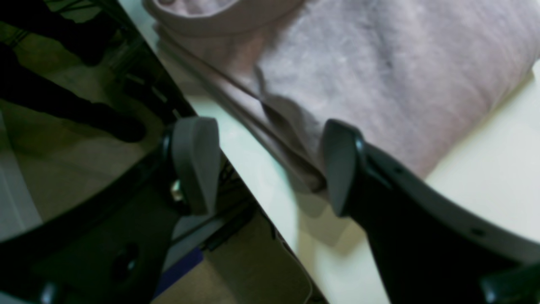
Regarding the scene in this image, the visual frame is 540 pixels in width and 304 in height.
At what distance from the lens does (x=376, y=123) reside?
14.7 cm

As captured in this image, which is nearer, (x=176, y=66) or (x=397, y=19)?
(x=397, y=19)

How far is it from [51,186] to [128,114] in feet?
1.73

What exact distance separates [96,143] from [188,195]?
1.26m

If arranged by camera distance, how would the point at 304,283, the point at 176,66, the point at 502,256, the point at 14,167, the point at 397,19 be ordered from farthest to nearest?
the point at 14,167
the point at 304,283
the point at 176,66
the point at 397,19
the point at 502,256

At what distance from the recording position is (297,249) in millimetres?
169

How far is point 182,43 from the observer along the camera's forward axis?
0.18m

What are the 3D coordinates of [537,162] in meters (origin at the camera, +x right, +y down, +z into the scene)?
(0.183, 0.007, 0.155)

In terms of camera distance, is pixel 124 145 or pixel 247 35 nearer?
pixel 247 35

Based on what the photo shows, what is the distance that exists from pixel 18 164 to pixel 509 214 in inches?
67.84

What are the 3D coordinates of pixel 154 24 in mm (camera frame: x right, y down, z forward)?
(-96, -106, 190)

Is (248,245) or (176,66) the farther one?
(248,245)

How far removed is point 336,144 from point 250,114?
0.287 feet

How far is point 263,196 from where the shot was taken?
17.5 centimetres

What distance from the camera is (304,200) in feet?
0.56

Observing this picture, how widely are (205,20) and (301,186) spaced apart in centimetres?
13.4

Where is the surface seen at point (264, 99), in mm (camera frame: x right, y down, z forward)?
(-5, -38, 167)

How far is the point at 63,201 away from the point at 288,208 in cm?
137.3

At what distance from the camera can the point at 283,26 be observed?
0.577 ft

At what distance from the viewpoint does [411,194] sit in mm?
63

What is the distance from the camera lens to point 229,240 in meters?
0.94

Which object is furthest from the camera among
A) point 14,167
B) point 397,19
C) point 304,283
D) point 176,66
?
point 14,167

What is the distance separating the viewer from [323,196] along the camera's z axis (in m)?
0.17
